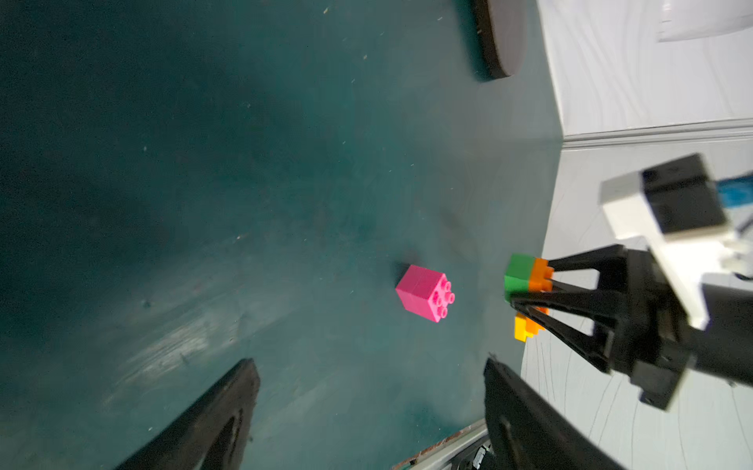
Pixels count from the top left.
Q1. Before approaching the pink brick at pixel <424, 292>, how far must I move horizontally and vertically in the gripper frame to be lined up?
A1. Aligning the claw with the pink brick at pixel <424, 292> in the tool frame takes 45 mm right and 63 mm down.

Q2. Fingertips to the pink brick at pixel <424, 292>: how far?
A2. Around 142 mm to the pink brick at pixel <424, 292>.

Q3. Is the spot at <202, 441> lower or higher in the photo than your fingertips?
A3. In the photo, the spot at <202, 441> appears lower than the fingertips.

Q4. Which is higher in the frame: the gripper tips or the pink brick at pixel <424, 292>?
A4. The pink brick at pixel <424, 292> is higher in the frame.

